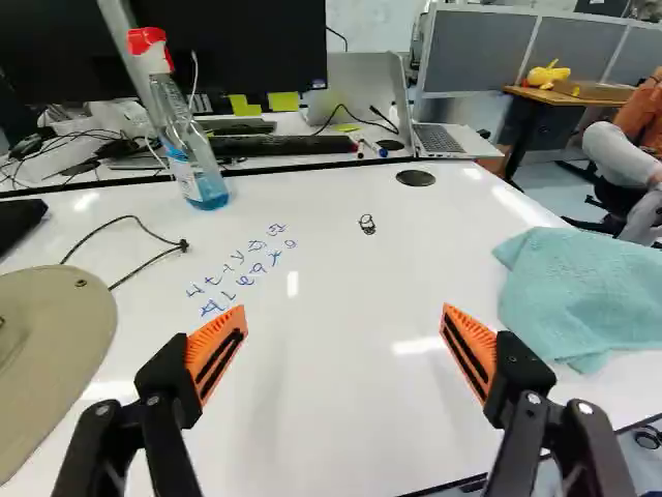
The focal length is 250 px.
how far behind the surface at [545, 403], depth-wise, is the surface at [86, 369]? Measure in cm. 12.1 centimeters
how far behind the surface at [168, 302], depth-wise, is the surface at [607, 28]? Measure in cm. 151.4 centimeters
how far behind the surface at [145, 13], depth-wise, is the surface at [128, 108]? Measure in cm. 7.1 centimeters
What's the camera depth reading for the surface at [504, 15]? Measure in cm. 164.3 centimeters
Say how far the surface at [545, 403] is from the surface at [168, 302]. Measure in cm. 36.1 centimeters
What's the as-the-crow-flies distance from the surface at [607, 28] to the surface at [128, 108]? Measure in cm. 327.0 centimeters
